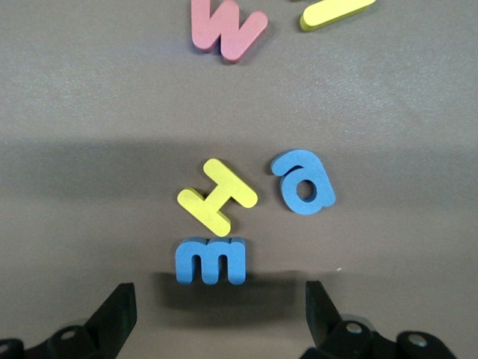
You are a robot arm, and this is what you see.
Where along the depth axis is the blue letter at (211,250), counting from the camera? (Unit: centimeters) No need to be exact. 15
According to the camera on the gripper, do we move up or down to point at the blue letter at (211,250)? up
